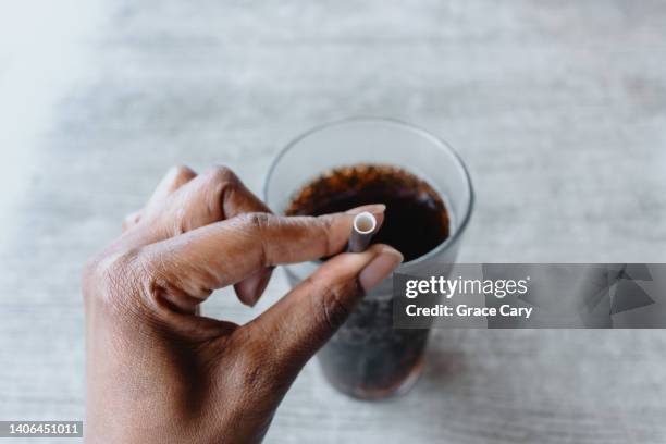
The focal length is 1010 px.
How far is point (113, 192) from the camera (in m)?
0.493
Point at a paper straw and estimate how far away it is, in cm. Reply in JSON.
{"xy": [361, 232], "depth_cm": 32.8}
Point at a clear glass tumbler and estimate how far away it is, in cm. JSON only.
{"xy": [370, 323], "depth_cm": 37.9}
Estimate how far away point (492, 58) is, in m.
0.528
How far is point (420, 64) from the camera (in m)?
0.527
